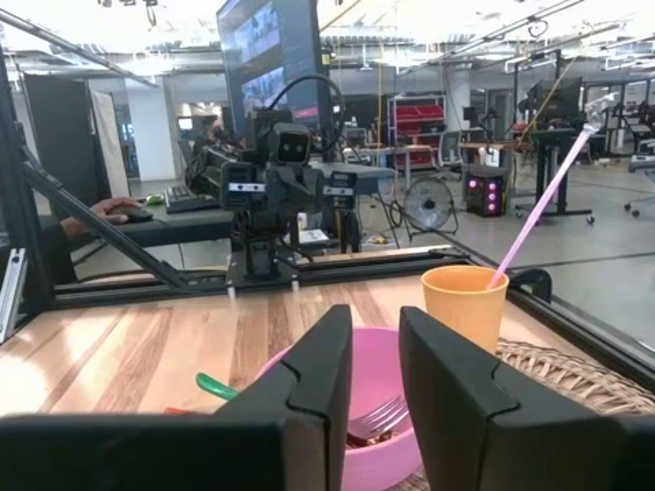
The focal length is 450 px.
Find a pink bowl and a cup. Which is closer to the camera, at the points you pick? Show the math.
Pink bowl: pixel (380, 464), depth: about 28.2 cm
Cup: pixel (464, 306), depth: about 39.7 cm
Depths: 28.2 < 39.7
Closer: pink bowl
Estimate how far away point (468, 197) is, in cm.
500.7
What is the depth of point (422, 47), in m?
5.075
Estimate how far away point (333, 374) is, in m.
0.071
